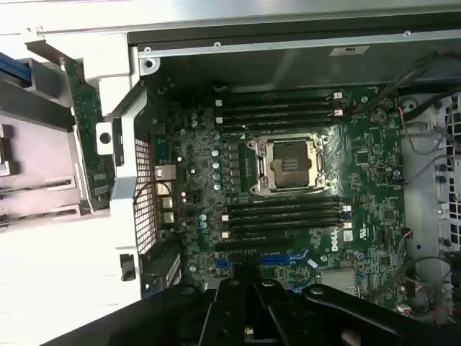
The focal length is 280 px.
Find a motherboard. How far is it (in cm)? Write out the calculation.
Location: (289, 182)
Endpoints: (169, 199), (403, 190)
Size in the image = √((403 − 169)² + (199 − 190)²) = 234 px
Real size ≈ 29.3 cm
Depth = focal length × real size / size in the image = 280 × 29.3 / 234 = 35.1 cm
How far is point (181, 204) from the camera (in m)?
0.351
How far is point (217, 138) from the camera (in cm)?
35.1
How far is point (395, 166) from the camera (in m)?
0.356
